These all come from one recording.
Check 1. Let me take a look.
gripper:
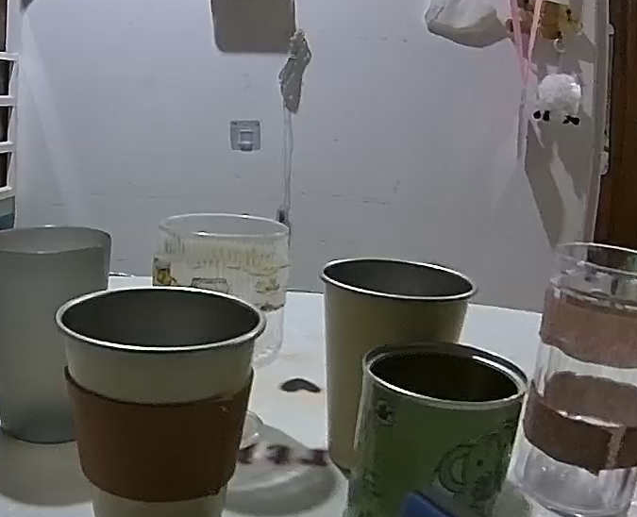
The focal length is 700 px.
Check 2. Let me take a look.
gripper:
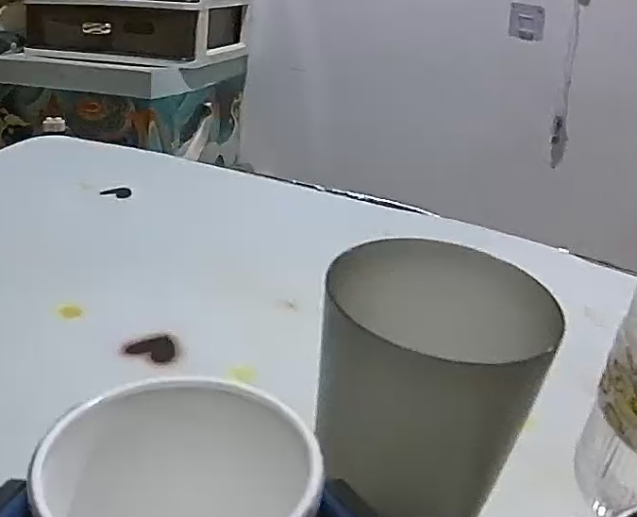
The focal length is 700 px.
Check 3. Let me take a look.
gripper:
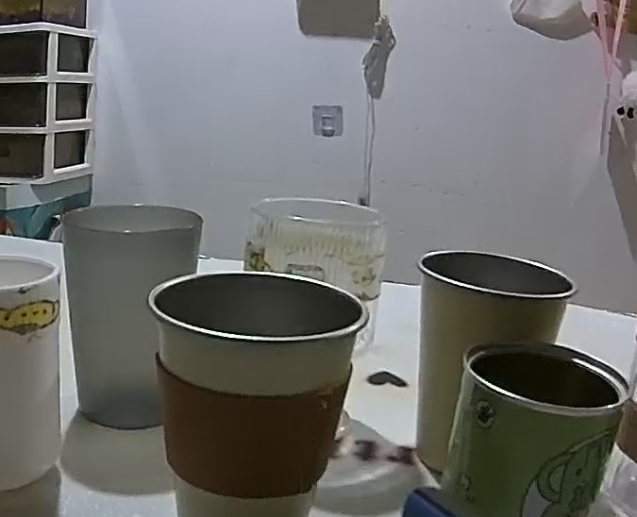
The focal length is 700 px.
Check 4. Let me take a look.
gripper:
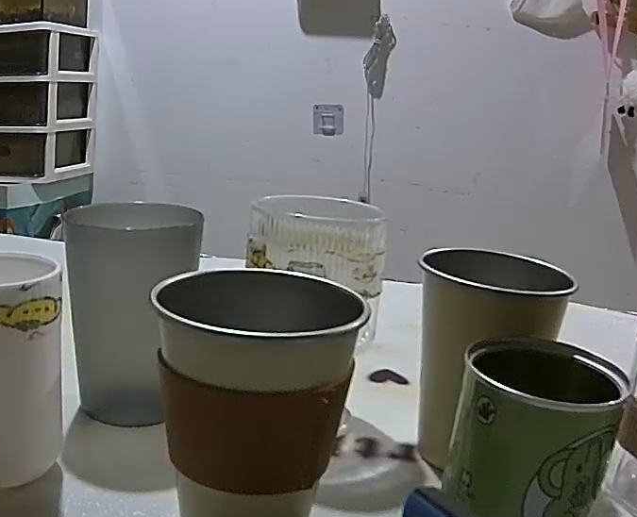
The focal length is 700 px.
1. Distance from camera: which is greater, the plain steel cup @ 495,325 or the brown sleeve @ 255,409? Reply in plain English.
Measured from the camera, the farther of the plain steel cup @ 495,325 and the brown sleeve @ 255,409 is the plain steel cup.
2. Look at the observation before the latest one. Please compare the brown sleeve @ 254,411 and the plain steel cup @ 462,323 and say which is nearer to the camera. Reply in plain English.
Between the brown sleeve @ 254,411 and the plain steel cup @ 462,323, the one that comes first in depth is the brown sleeve.
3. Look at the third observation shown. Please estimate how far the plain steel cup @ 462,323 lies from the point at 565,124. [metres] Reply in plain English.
The vector from the plain steel cup @ 462,323 to the point at 565,124 has a length of 1.02 meters.
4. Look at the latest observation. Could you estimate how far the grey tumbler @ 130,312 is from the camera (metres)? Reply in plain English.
The estimated depth of the grey tumbler @ 130,312 from the camera is 0.35 meters.
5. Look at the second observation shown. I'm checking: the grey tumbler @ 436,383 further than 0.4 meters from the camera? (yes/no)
No
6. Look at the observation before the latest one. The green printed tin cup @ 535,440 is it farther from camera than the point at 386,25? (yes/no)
No
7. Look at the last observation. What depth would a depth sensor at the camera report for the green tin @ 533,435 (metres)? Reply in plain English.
The green tin @ 533,435 appears at a camera distance of 0.26 meters.
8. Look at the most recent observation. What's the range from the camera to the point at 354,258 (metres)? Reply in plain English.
In camera coordinates, the point at 354,258 has a depth of 0.35 meters.
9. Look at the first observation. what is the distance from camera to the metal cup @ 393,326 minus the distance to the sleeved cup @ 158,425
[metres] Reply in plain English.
The difference in camera distance, the metal cup @ 393,326 minus the sleeved cup @ 158,425, is 0.09 meters.
